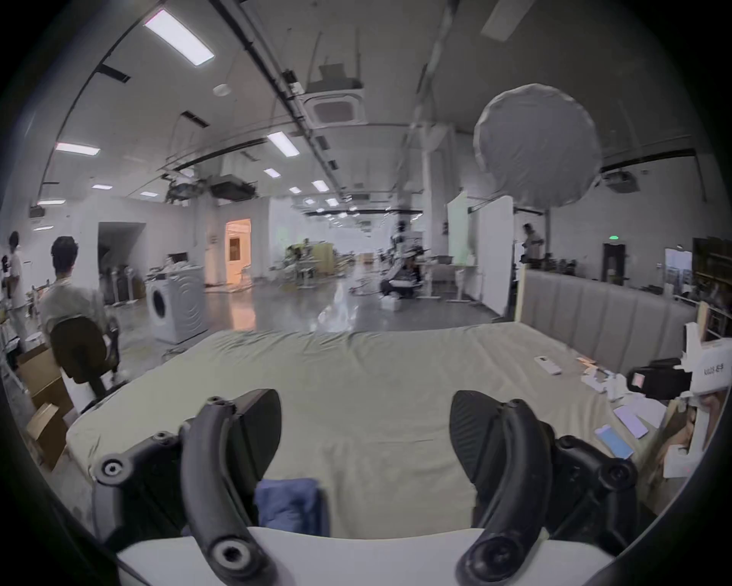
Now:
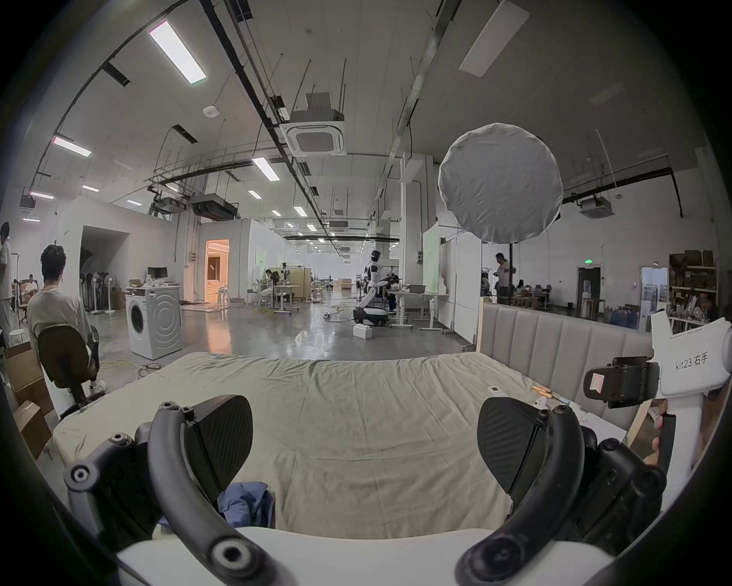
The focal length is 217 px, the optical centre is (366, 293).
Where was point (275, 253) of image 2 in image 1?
[295, 230]
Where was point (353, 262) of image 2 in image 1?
[374, 236]
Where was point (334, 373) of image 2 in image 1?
[374, 345]
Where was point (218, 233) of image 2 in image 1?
[237, 214]
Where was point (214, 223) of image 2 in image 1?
[233, 204]
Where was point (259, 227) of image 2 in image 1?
[278, 204]
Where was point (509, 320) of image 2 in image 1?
[552, 288]
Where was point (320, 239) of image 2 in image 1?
[341, 214]
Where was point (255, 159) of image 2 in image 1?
[271, 135]
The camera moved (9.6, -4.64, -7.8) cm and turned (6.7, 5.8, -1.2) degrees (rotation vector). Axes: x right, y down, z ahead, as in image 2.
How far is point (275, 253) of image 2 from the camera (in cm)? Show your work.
In image 1: (295, 230)
Lens distortion: small
Without the rotation = (295, 230) rotated by (-6.7, -5.8, 1.2) degrees = (273, 253)
Shift in x = 273 - 275 = -2 px, too small to triangulate
Depth ≈ 767.8 cm
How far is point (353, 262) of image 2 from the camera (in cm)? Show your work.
In image 1: (374, 236)
Lens distortion: small
Without the rotation = (374, 236) rotated by (-6.7, -5.8, 1.2) degrees = (353, 262)
Shift in x = 353 - 353 = 0 px, too small to triangulate
Depth ≈ 819.3 cm
